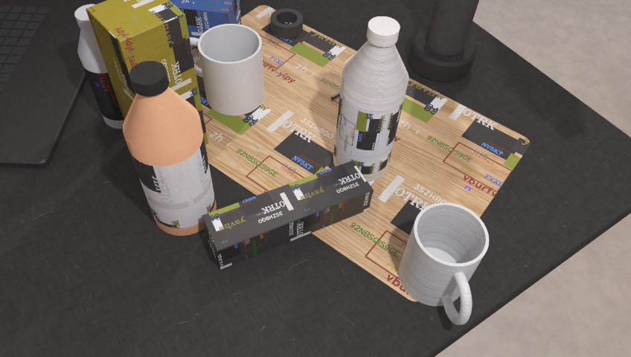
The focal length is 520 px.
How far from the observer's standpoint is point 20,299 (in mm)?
516

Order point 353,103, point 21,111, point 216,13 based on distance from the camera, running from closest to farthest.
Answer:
point 353,103 → point 21,111 → point 216,13

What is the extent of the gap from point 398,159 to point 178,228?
0.907 feet

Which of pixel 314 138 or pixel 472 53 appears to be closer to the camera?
pixel 314 138

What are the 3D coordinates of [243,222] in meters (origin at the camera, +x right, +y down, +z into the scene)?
(-0.074, 0.045, 0.537)

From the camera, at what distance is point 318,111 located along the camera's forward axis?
0.69 meters

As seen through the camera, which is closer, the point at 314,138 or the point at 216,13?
the point at 314,138

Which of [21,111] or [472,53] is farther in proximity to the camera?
[472,53]

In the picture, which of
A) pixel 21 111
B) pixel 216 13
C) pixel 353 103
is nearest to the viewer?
pixel 353 103

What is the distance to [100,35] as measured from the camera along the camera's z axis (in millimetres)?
511

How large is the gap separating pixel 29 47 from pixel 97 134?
0.644ft

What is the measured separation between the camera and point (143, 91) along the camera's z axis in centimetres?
42.9

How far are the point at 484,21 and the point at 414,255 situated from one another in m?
2.19

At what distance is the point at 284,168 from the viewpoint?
63.2cm

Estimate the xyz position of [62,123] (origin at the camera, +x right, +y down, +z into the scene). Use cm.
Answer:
(-31.4, -6.9, 64.9)

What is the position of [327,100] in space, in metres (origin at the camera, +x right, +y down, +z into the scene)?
(0.016, -0.107, 0.709)

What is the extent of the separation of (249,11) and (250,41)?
0.18 metres

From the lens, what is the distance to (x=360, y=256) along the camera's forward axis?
56.2 cm

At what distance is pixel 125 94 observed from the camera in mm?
556

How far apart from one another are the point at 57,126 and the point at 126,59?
21.4 cm

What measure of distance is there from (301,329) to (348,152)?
201mm

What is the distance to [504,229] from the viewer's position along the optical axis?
59.2 cm

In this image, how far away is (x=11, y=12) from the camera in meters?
0.78
